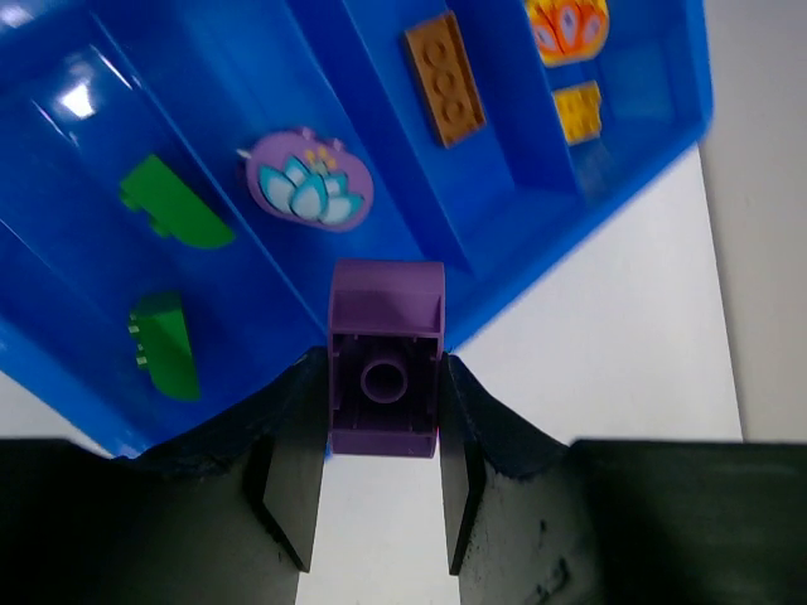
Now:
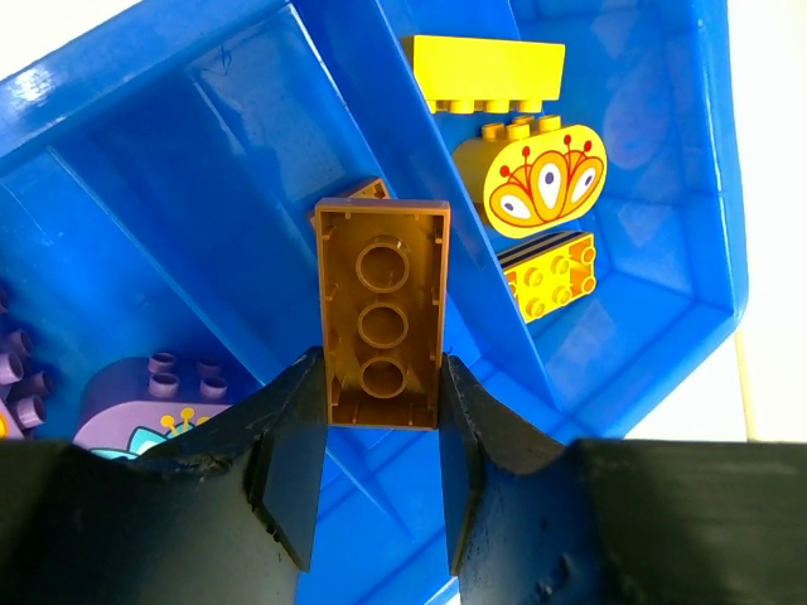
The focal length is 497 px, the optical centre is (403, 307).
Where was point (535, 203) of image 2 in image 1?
[558, 38]
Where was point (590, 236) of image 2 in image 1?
[595, 83]
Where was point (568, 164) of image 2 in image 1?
[581, 13]
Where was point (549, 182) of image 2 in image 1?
[568, 23]
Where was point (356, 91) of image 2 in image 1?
out of view
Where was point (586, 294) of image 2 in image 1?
[594, 136]
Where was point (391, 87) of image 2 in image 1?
out of view
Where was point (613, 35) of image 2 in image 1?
out of view
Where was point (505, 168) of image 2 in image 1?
[538, 7]
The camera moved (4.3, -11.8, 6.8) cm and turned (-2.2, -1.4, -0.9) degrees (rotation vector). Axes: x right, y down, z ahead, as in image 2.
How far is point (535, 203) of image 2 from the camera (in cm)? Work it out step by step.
In image 1: (558, 38)
Lens distortion: small
With the camera's turn undone = (558, 38) rotated by (2.2, 1.4, 0.9) degrees = (580, 13)
Shift in y = 13 - 203 = -190 px
Pixels from centre = 13 - 307 = -294 px
Depth = (focal length · move down - pixels from centre · move ahead) / shift = (497 · (-11.8) - (-294) · 6.8) / (-190) = (-5864.6 - (-1999.2)) / (-190) = -3865.4 / (-190) = 20.3 cm
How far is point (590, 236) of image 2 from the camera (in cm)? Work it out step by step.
In image 1: (595, 83)
Lens distortion: small
With the camera's turn undone = (595, 83) rotated by (2.2, 1.4, 0.9) degrees = (617, 60)
Shift in y = 60 - 236 = -176 px
Pixels from centre = 60 - 307 = -247 px
Depth = (focal length · move down - pixels from centre · move ahead) / shift = (497 · (-11.8) - (-247) · 6.8) / (-176) = (-5864.6 - (-1679.6)) / (-176) = -4185 / (-176) = 23.8 cm
